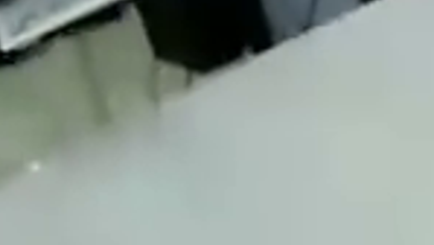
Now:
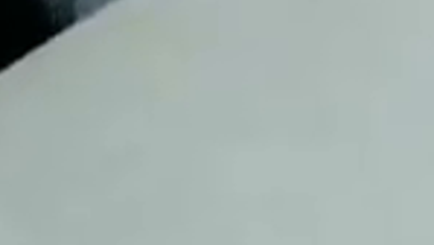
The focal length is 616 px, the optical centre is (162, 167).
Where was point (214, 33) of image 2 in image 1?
out of view
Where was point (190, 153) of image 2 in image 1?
out of view
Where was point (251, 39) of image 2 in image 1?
out of view
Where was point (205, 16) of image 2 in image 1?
out of view
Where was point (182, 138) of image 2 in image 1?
out of view
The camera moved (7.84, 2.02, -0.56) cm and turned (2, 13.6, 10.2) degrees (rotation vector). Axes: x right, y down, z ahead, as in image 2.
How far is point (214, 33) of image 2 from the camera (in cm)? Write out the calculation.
Same point in image 1: out of view, so can't triangulate
Depth ≈ 54.3 cm
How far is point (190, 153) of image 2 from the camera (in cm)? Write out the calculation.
Same point in image 1: out of view, so can't triangulate
Depth ≈ 39.0 cm
